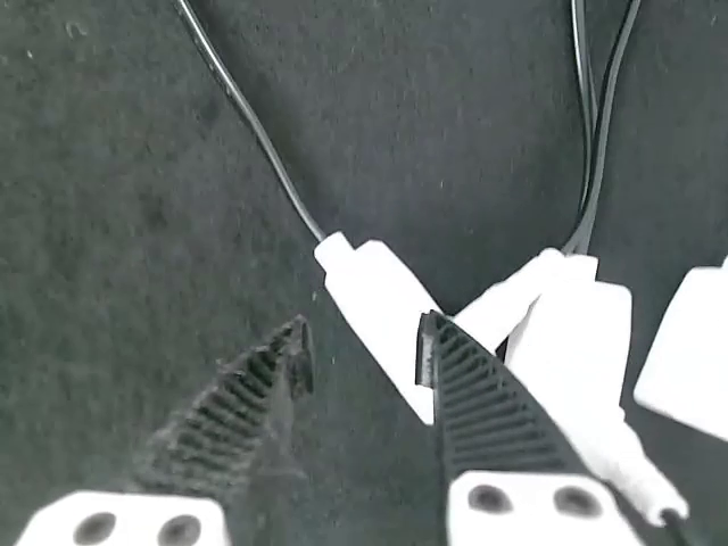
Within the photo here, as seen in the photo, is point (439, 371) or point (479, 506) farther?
point (439, 371)

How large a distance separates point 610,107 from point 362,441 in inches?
5.25

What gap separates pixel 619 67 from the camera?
0.558 ft

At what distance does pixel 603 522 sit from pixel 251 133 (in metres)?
0.13

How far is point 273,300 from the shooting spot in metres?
0.16

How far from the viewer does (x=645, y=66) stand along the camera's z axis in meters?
0.17

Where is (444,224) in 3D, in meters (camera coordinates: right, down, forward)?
(0.028, -0.013, 0.164)

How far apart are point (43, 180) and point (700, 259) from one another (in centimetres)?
20.8

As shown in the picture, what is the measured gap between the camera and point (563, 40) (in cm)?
16.8

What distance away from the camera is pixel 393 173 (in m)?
0.16

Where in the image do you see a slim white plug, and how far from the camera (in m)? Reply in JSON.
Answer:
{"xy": [371, 290], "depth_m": 0.141}

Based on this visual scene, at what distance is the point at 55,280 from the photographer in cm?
15.1

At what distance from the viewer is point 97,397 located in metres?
0.15

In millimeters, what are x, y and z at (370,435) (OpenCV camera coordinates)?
(4, 53, 161)

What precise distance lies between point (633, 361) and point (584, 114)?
0.273 ft

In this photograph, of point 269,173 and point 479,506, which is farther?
point 269,173

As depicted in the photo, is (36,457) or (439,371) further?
(36,457)

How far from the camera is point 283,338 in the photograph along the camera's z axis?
0.388ft
